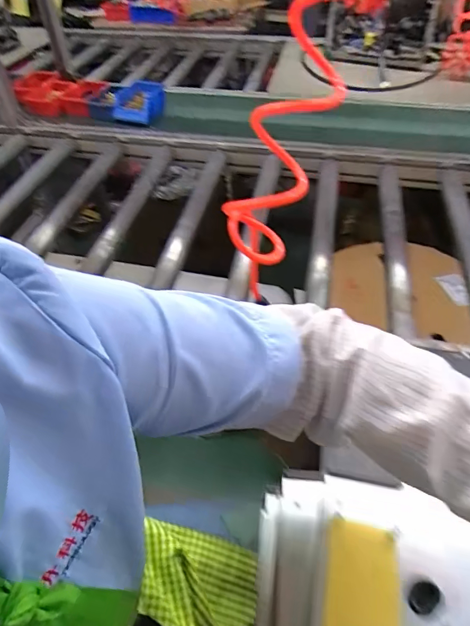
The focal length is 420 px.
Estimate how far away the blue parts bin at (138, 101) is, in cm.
126.2
